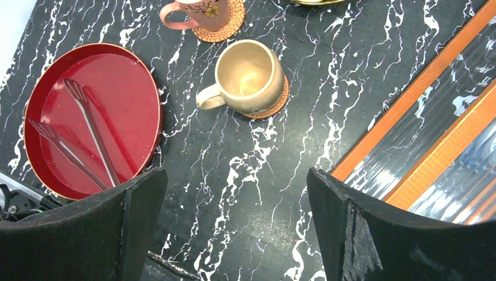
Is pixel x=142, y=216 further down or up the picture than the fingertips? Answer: down
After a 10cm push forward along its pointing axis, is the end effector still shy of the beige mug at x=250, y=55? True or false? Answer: true
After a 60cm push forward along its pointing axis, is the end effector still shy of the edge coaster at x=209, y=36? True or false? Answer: false
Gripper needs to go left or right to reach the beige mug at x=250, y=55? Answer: right
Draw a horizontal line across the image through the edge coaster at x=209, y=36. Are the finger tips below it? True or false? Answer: true
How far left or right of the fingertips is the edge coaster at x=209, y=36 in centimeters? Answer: left by 6.0cm
